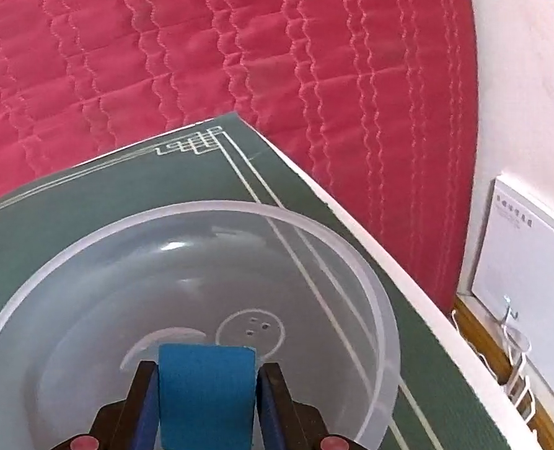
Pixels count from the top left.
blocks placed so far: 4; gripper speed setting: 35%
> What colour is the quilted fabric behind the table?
Red
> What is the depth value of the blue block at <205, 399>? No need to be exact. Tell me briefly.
Approximately 10 centimeters.
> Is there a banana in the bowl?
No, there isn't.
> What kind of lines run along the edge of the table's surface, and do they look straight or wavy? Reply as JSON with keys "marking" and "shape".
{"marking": "pale double lines", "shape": "straight"}
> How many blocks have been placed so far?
4 blocks
